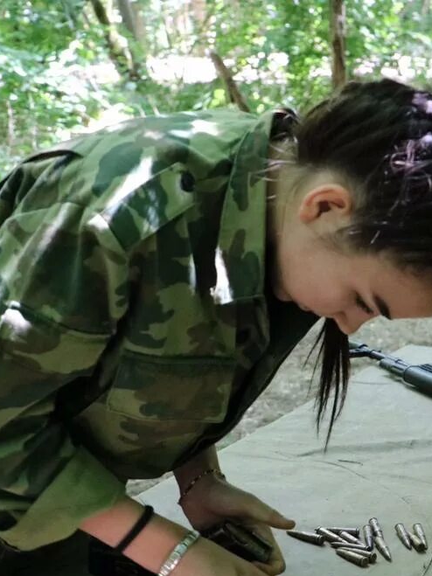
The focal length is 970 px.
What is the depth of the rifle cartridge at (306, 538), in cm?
195.3
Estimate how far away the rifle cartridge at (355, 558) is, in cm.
185.4
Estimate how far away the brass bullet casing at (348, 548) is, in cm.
191.9
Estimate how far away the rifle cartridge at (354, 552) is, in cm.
187.4
